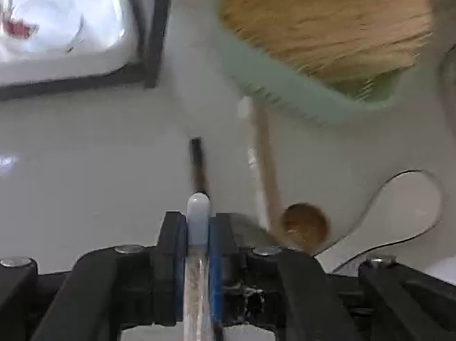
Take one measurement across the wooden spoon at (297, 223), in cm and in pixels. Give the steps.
Real size ≈ 3.5 cm
Edge pixels: (279, 216), (329, 237)
Apparent size = √((329 − 279)² + (237 − 216)²) = 54 px
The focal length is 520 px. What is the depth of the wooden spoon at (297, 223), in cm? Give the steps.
Depth = focal length × real size / apparent size = 520 × 3.5 / 54 = 33.7 cm
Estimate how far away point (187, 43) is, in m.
0.395
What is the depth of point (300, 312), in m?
0.078
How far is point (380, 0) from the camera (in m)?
0.334
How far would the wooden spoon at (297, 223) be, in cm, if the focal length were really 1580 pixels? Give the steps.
Depth = focal length × real size / apparent size = 1580 × 3.5 / 54 = 102.4 cm
